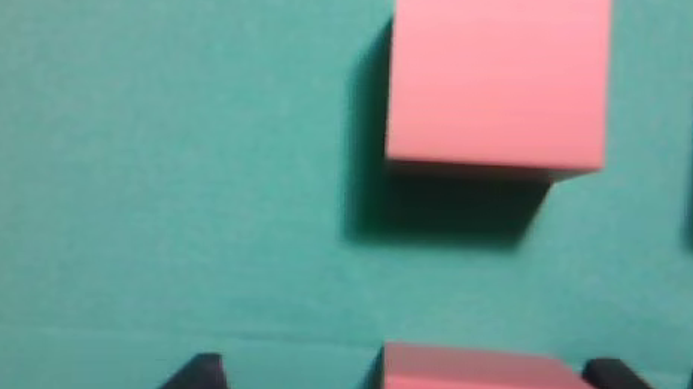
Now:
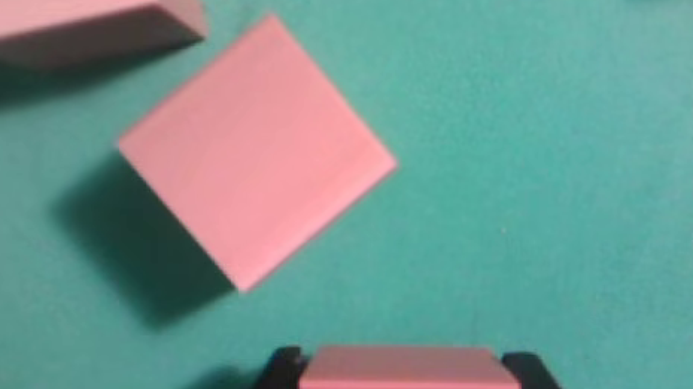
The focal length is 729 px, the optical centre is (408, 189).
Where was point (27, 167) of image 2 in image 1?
out of view
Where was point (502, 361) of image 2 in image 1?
on the gripper
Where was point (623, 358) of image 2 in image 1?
out of view
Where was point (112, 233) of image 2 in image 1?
out of view
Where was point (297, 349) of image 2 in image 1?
on the gripper
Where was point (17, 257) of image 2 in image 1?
out of view
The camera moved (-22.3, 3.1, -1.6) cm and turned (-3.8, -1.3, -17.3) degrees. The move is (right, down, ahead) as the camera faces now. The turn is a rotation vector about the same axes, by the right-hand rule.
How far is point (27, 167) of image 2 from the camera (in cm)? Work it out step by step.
Match in image 1: out of view, so can't triangulate
Depth ≈ 13.6 cm
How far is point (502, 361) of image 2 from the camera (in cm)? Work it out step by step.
Match in image 1: it moves with the camera, so can't triangulate
Depth ≈ 11.3 cm
